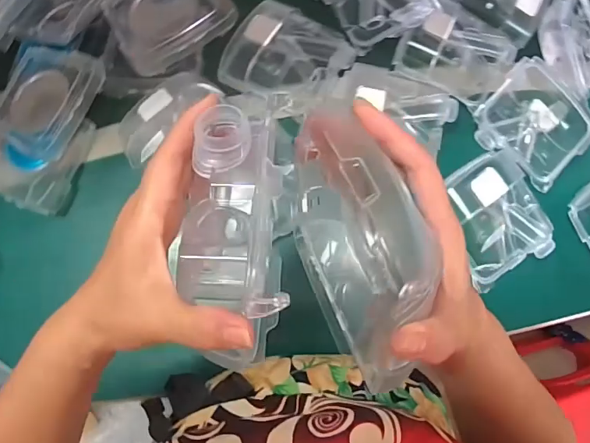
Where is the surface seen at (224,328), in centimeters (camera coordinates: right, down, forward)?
(-3.1, 4.7, 20.7)

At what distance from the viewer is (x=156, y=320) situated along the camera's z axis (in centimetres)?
21.3

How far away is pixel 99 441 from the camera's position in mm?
519

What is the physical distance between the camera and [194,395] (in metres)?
0.396

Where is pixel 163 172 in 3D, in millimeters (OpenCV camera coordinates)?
(-66, -26, 237)

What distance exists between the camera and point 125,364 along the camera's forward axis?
1.539 feet

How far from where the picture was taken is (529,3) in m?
0.514

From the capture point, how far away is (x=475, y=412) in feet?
0.969

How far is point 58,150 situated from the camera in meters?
0.516

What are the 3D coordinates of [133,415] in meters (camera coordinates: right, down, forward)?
(-0.207, 0.247, 0.553)

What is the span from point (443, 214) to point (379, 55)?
402 millimetres

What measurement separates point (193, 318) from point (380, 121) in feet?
0.426

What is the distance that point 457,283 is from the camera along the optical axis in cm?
23.7

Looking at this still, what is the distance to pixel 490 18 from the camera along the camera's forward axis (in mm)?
548
